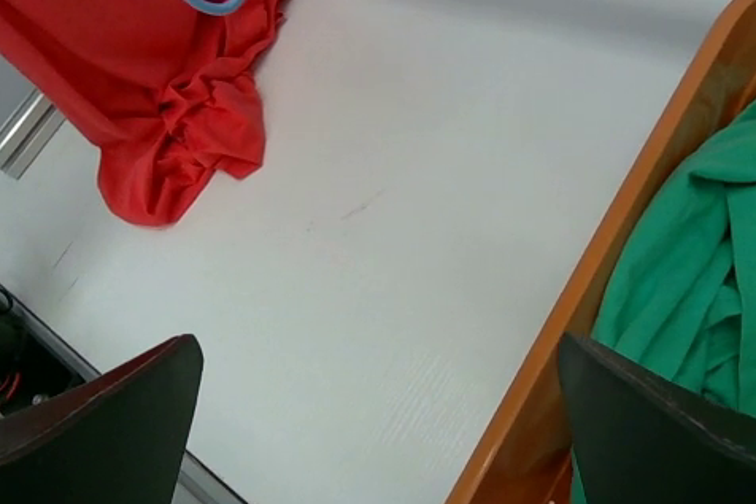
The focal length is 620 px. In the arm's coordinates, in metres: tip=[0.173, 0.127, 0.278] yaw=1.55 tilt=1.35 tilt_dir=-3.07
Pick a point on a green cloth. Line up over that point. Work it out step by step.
Green cloth: at (701, 299)
Spot straight below the gripper: (480, 433)
Gap right in the picture ≈ 0.090 m
Gap up in the picture ≈ 0.054 m
Picture right, in the arm's axes = (cos(yaw), sin(yaw)) = (cos(1.55), sin(1.55)) = (0.021, 1.000)
Picture up, in the arm's axes = (-sin(yaw), cos(yaw)) = (-1.000, 0.021)
Move = gap right × picture right + gap up × picture up = 0.090 × (0.021, 1.000) + 0.054 × (-1.000, 0.021) = (-0.052, 0.091) m
Target = tip + move = (0.173, 0.127) + (-0.052, 0.091) = (0.121, 0.218) m
Distance to move = √((-0.052)² + 0.091²) = 0.105 m
Already lined up (within 0.02 m)? 0.105 ≥ 0.02, so no
